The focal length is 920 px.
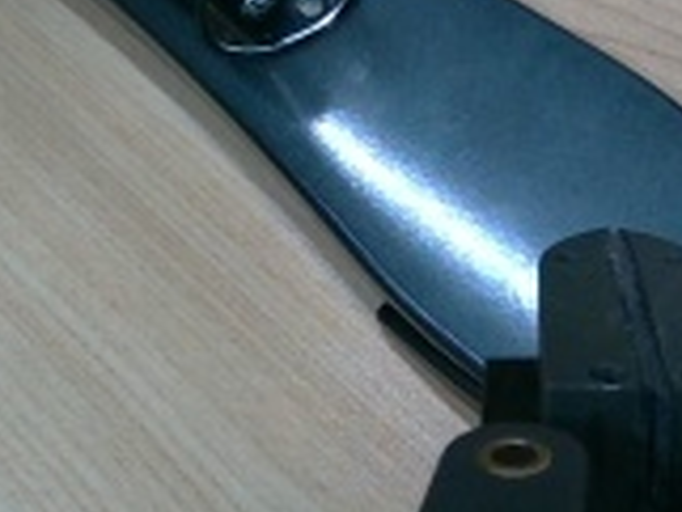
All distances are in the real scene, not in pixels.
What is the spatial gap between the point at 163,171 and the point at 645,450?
10.5 centimetres

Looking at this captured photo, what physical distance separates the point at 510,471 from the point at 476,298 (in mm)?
55

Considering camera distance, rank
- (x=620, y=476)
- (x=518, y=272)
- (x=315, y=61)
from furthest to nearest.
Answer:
(x=315, y=61) > (x=518, y=272) > (x=620, y=476)

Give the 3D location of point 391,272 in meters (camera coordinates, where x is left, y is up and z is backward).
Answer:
(-0.007, -0.002, -0.127)

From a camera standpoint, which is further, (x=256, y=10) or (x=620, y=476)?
(x=256, y=10)

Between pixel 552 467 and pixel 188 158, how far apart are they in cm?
10.4

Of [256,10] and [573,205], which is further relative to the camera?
[256,10]

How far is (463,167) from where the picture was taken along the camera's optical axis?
128 millimetres

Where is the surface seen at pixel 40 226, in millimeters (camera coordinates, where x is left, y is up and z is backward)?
(47, 5, -160)

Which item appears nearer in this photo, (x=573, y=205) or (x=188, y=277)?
(x=573, y=205)

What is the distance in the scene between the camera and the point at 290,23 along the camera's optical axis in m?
0.143

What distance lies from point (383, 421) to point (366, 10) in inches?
2.42

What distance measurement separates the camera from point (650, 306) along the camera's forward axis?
83 mm

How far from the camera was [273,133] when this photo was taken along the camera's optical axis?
0.139 metres

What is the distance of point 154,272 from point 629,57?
8.2 cm

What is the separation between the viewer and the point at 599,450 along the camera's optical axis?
74 mm

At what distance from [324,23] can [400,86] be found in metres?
0.016

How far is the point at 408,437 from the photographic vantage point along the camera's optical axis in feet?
0.423

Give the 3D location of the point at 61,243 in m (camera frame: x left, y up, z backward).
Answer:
(0.043, 0.002, -0.158)

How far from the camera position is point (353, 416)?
0.132 metres

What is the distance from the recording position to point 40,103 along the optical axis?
170 mm

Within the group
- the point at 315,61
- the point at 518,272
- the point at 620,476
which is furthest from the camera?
the point at 315,61

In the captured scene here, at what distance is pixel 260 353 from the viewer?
140 mm
